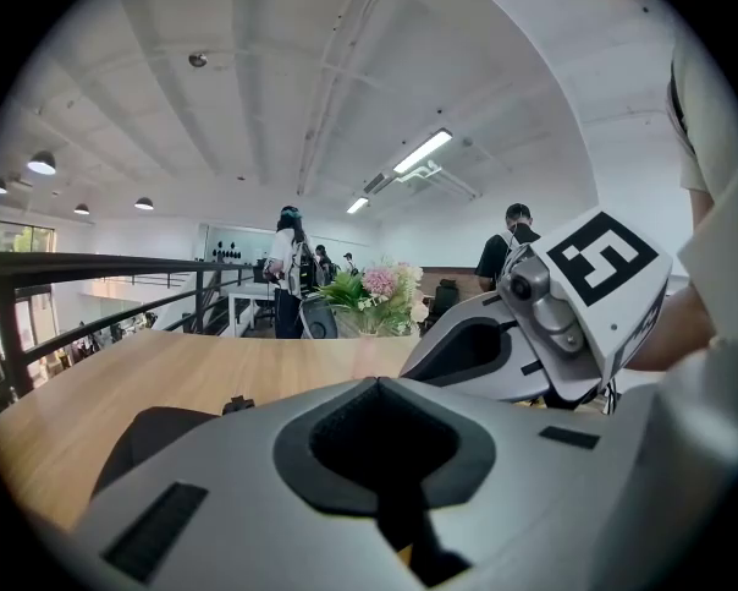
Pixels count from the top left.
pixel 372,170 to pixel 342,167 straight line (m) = 0.7
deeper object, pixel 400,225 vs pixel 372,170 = pixel 400,225
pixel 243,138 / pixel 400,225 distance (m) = 4.4
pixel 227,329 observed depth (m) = 1.9
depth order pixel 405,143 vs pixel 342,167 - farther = pixel 342,167
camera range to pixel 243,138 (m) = 2.6
